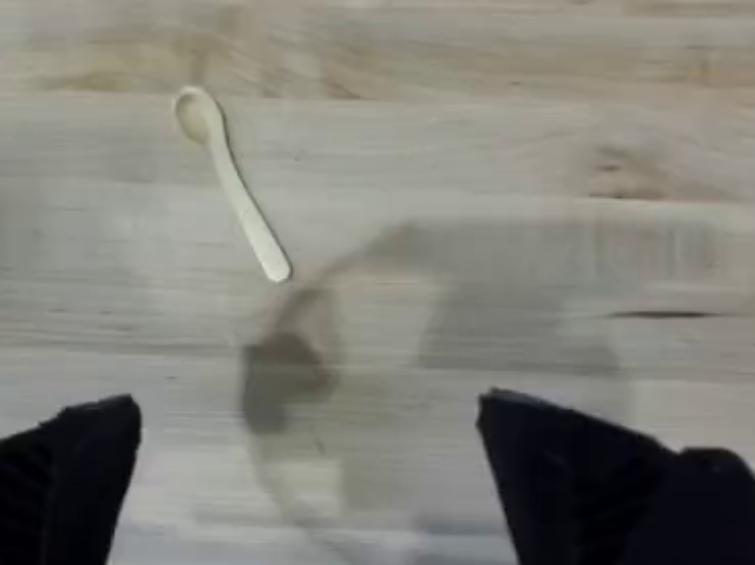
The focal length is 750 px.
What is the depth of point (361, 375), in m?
0.40
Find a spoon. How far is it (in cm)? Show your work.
Location: (197, 111)
Edge pixels: (185, 88), (282, 282)
Span in pixels = √((282 - 185)² + (282 - 88)²) = 217 px
Real span ≈ 11.2 cm
Depth = focal length · real span / span in pixels = 750 · 11.2 / 217 = 38.7 cm
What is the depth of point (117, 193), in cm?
39.4
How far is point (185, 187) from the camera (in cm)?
39.2
